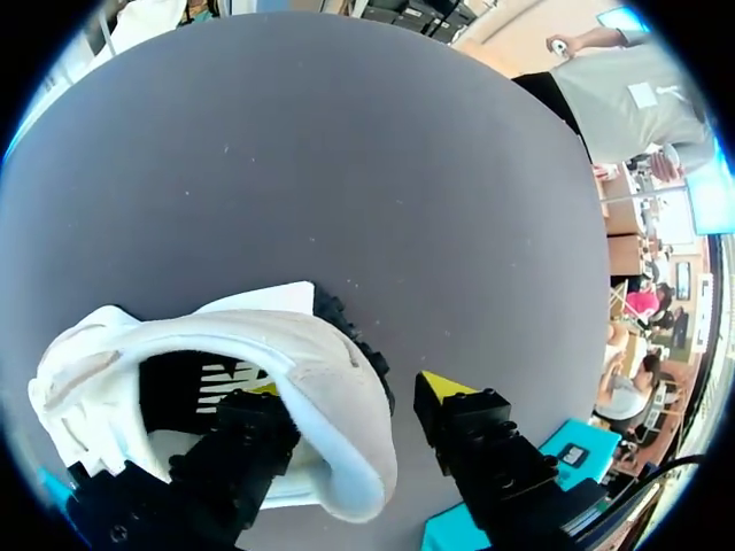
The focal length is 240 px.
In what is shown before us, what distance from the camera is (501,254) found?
0.212 metres

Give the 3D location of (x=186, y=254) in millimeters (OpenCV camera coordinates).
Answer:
(-117, -17, 127)

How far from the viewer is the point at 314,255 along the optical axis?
0.509 feet

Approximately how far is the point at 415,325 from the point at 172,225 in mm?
190

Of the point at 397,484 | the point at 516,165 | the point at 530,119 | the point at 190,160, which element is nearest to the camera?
the point at 190,160

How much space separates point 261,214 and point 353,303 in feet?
0.282

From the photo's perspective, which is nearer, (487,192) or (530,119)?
(487,192)

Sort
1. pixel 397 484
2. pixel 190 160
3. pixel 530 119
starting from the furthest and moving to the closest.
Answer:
pixel 530 119, pixel 397 484, pixel 190 160

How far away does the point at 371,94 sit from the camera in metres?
0.170

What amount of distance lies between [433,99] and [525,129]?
0.181m

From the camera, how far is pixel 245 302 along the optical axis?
132mm

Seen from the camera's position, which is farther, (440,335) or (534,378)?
(534,378)

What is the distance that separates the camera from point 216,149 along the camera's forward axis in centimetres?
13.1

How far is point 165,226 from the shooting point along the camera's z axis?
0.121 meters

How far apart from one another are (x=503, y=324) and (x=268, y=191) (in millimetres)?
237

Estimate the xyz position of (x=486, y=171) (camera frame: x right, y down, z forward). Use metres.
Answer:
(0.124, -0.113, 0.210)

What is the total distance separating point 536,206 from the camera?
0.791ft

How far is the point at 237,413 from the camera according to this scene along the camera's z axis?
2.54 inches

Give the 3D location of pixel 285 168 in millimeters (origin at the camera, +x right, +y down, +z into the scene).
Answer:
(-55, -78, 148)

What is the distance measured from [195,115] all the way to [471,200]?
9.87 inches

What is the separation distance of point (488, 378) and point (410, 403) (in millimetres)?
91

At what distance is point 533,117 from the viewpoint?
10.48 inches

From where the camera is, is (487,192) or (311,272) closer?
(311,272)
